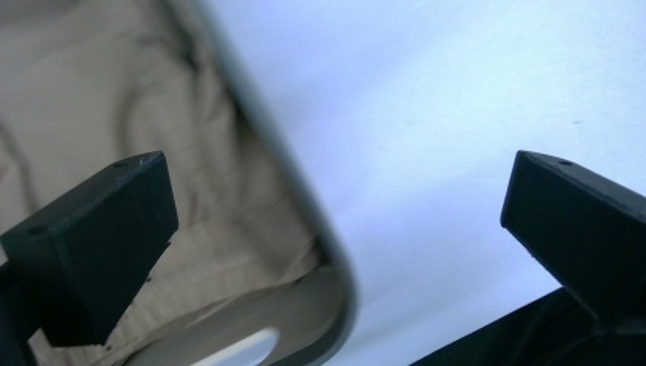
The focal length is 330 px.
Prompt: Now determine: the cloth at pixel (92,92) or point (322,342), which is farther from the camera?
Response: point (322,342)

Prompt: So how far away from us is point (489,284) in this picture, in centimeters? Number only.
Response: 24.3

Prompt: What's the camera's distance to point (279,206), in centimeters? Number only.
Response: 22.0

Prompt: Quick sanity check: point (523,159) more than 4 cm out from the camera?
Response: Yep.

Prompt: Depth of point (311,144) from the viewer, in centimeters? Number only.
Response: 21.2

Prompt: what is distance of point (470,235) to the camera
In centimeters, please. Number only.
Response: 23.4

